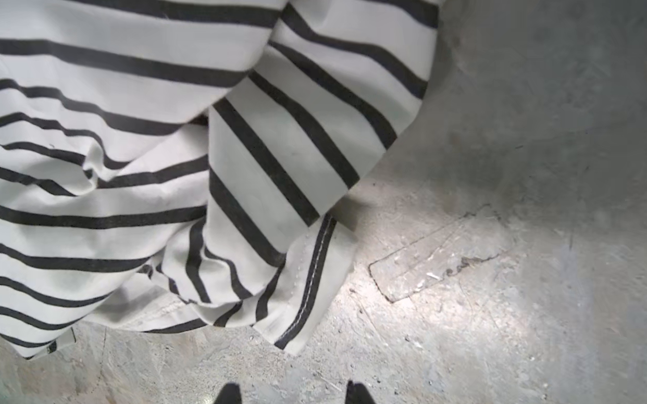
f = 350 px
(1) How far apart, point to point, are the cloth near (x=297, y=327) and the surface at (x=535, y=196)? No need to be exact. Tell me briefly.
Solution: ~10 cm
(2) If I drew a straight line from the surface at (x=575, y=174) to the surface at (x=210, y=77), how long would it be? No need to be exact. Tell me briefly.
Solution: Best guess: 12 cm.
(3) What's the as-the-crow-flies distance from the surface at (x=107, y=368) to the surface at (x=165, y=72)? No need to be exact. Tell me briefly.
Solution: I get 23 cm.
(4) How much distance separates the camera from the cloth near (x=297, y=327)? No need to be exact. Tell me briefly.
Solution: 15 cm, roughly.
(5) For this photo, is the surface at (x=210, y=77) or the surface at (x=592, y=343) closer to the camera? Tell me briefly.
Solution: The closer one is the surface at (x=210, y=77).
